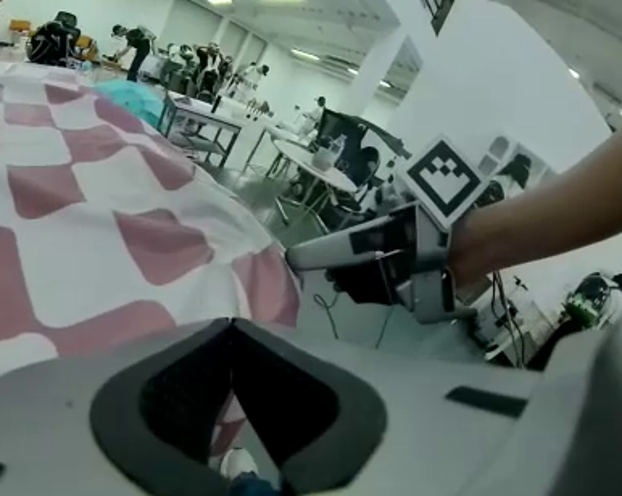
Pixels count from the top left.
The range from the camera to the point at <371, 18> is 2.82 m.
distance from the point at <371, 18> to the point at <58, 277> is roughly 4.51 m
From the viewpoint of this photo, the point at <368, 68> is 2.55 m away.
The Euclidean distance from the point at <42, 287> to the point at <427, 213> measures 0.28 m.
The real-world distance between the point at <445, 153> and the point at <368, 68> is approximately 3.17 m.
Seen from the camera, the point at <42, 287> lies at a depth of 0.09 m.
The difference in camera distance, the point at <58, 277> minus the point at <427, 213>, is -0.12 m.
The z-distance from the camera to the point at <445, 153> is 0.21 m.
